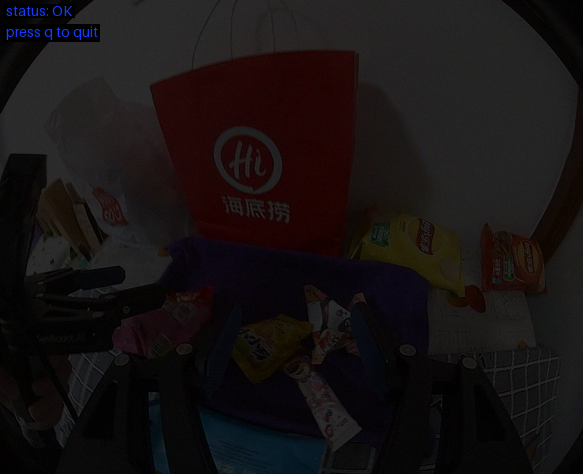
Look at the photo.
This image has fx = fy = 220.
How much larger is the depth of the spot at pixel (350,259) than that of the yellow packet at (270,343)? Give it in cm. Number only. 8.5
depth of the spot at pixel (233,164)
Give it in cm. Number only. 23.8
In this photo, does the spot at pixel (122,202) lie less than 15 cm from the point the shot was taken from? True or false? false
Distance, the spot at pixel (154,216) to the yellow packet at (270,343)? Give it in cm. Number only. 26.4
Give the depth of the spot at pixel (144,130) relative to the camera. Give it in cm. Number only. 25.3
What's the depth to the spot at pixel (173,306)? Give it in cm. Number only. 21.2
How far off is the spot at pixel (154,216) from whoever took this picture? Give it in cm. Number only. 30.2
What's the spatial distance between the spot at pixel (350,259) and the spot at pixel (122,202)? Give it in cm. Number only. 34.6
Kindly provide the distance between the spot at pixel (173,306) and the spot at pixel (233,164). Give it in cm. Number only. 17.2
